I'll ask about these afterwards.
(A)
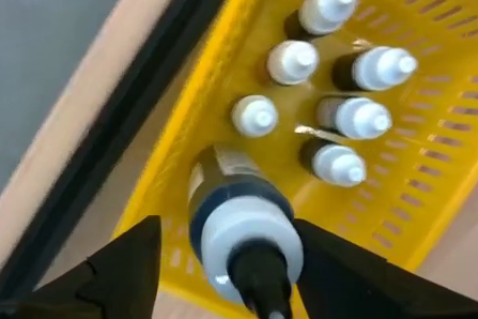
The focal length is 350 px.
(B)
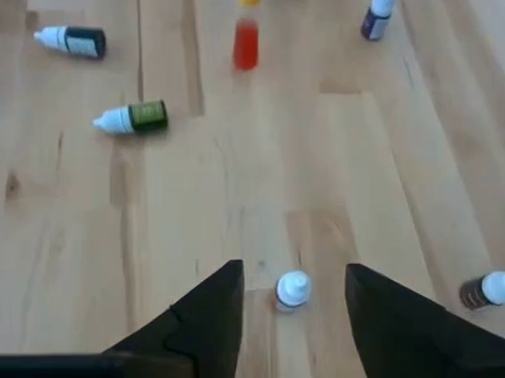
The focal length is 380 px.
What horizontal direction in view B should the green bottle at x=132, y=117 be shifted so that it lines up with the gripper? right
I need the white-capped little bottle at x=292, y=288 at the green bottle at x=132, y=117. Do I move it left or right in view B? left
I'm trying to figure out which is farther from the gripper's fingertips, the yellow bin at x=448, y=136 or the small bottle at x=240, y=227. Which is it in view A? yellow bin
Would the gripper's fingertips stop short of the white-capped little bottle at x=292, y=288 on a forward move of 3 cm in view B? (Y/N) Y
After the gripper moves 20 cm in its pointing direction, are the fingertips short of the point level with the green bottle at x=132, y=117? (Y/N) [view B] N
